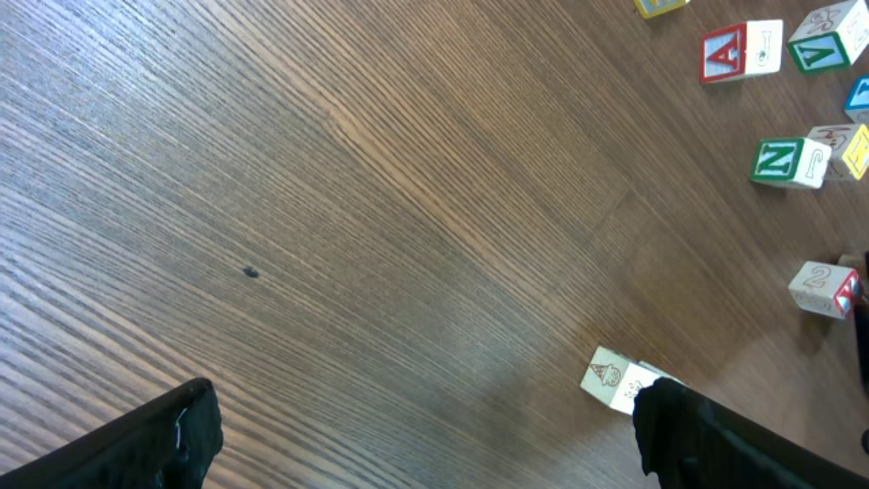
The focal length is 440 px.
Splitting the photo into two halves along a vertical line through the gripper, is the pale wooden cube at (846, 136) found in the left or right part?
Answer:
Right
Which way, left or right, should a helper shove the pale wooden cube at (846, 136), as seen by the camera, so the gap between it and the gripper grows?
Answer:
Right
